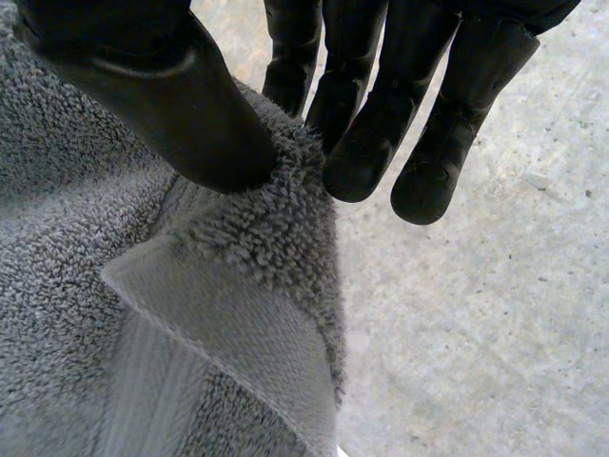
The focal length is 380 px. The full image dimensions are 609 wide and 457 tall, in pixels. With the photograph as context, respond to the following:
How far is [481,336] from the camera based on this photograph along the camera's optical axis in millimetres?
610

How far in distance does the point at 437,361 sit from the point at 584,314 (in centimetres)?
23.2

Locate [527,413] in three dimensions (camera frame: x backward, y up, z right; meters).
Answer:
(-0.577, -0.293, 0.352)

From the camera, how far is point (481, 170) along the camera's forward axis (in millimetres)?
637

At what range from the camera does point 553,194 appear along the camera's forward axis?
596 millimetres

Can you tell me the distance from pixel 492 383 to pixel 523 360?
2.40 inches

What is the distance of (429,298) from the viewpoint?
64.2cm

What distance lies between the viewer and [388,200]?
687 millimetres

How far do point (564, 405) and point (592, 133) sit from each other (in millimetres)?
421

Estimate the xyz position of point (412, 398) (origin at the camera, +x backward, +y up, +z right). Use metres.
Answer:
(-0.634, -0.295, 0.190)

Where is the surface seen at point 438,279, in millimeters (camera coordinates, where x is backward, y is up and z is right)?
(-642, -93, 235)

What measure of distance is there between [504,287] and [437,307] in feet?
0.367

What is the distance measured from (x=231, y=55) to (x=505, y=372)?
819 millimetres

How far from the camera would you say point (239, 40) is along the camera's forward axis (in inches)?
32.80

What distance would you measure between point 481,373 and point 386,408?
169mm

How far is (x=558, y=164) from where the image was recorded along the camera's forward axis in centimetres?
59.8

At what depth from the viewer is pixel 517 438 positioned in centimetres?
57.8

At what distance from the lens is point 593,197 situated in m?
0.577
